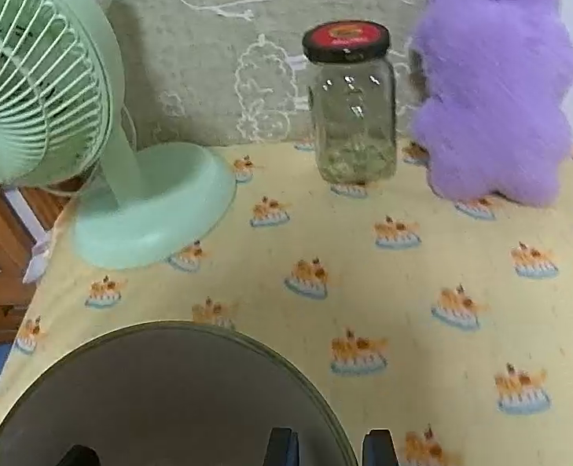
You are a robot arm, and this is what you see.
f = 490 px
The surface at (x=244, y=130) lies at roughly 0.53 m from the camera.
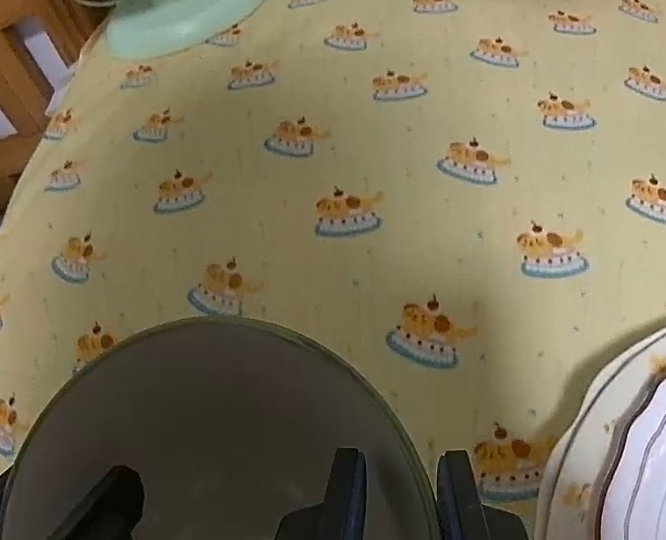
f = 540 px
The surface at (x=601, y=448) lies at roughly 0.18 m from the camera.
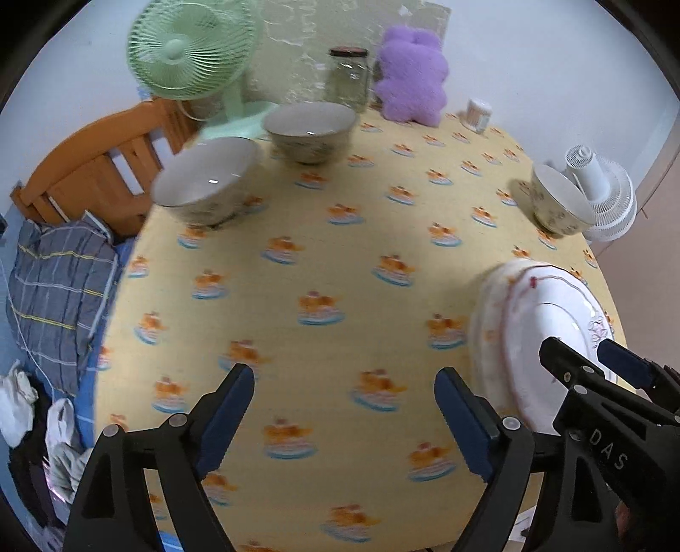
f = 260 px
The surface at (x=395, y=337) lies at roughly 0.22 m from the camera.
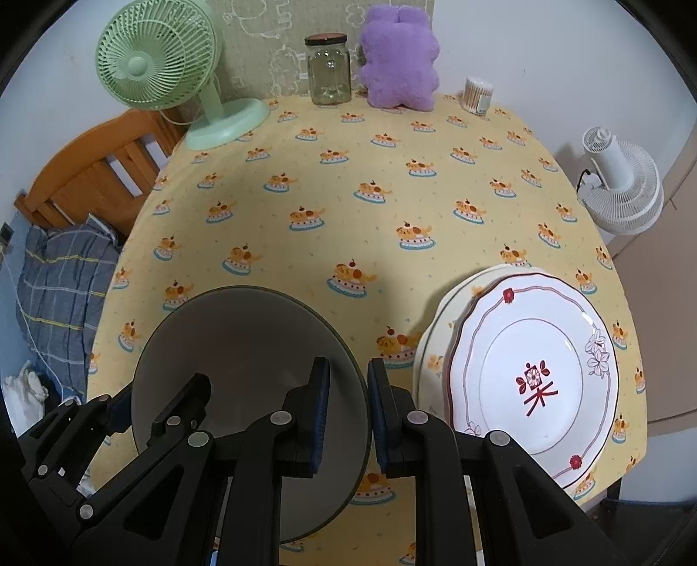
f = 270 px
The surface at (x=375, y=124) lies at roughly 0.36 m from the camera.
